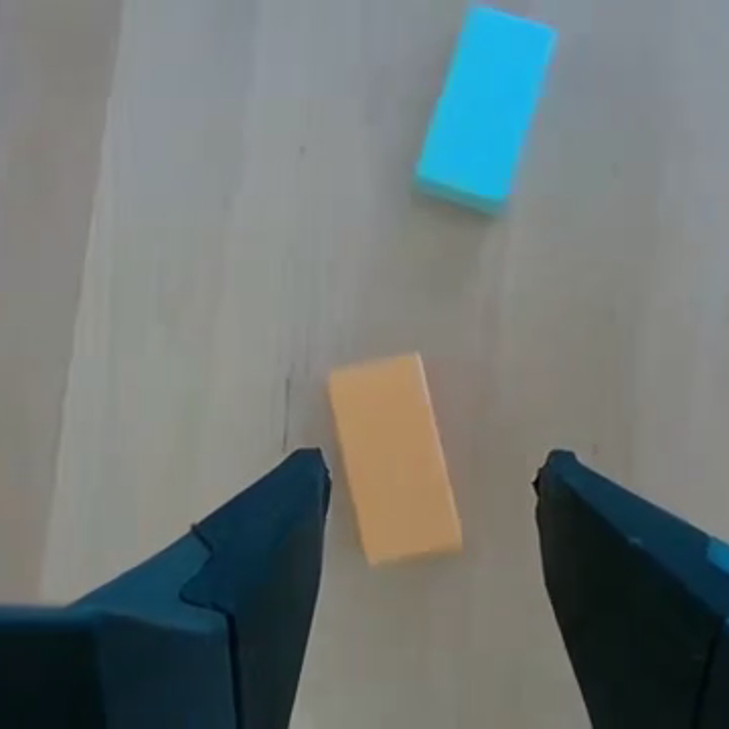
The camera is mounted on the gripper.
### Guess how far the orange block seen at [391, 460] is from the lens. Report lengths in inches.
I'd estimate 8.1 inches.

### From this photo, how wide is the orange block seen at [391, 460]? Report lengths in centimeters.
Best guess: 3.2 centimeters.

